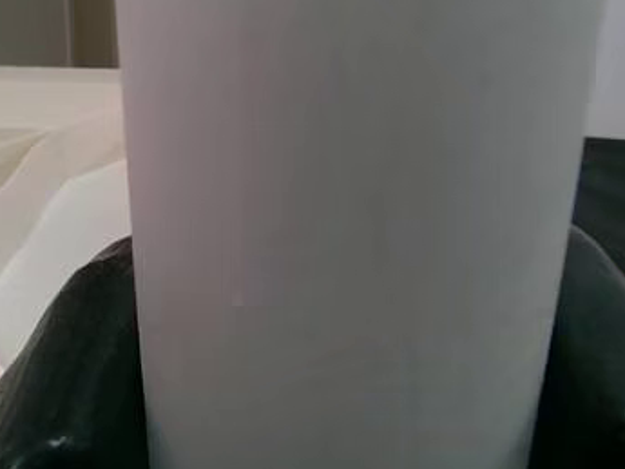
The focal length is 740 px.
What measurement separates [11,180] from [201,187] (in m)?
0.312

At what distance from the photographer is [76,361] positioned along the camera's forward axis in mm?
61

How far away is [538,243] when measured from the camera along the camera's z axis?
5.9 centimetres

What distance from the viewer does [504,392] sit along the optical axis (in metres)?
0.060

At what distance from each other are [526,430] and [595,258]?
0.017m

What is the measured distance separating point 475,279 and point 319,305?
0.012m

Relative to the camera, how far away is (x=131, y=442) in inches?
2.40

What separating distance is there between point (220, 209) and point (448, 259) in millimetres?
17

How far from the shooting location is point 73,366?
2.39 inches

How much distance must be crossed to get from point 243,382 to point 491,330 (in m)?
0.019

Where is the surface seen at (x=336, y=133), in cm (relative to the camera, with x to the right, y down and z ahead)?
(0.2, -0.7, 5.1)

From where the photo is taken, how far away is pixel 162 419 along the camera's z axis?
6.2cm

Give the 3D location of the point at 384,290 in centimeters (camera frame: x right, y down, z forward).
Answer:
(0.5, 0.4, 5.4)

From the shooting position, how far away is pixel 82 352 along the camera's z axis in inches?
2.45

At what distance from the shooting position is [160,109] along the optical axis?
5.4cm

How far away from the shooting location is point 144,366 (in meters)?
0.063

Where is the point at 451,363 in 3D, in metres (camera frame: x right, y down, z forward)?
(0.010, 0.010, 0.057)
